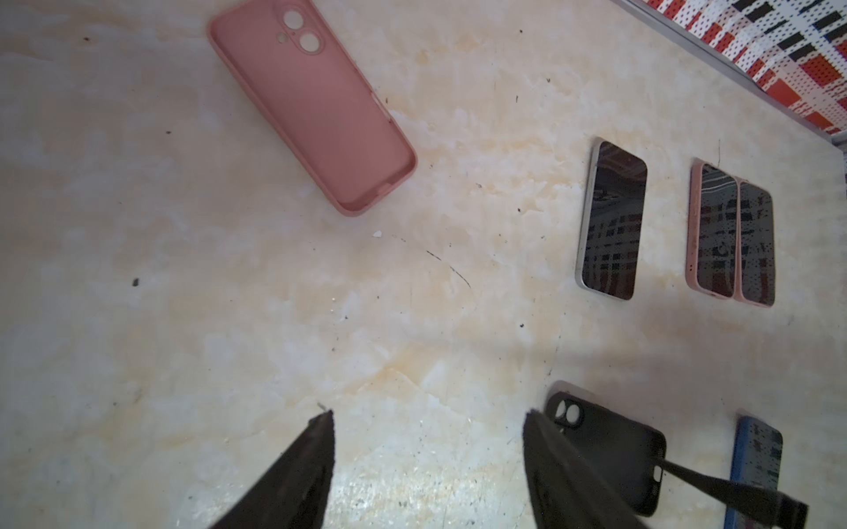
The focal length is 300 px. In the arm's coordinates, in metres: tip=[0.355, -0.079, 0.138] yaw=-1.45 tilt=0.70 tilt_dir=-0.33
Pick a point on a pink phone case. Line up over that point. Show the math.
Pink phone case: pixel (307, 87)
Where the gripper would land: (364, 365)
Error right in the picture ≈ -0.049 m
Error up in the picture ≈ 0.185 m
Picture right, in the arm's axes = (cos(yaw), sin(yaw)) = (cos(-1.45), sin(-1.45)) = (0.121, -0.993)
Picture up, in the arm's axes = (-sin(yaw), cos(yaw)) = (0.993, 0.121)
Move = error right × picture right + error up × picture up = -0.049 × (0.121, -0.993) + 0.185 × (0.993, 0.121) = (0.178, 0.071) m
Goal = tip + move = (0.355, -0.079) + (0.178, 0.071) = (0.533, -0.008) m
Distance to move = √(0.178² + 0.071²) = 0.192 m
Already lined up (within 0.02 m)? 0.192 ≥ 0.02, so no
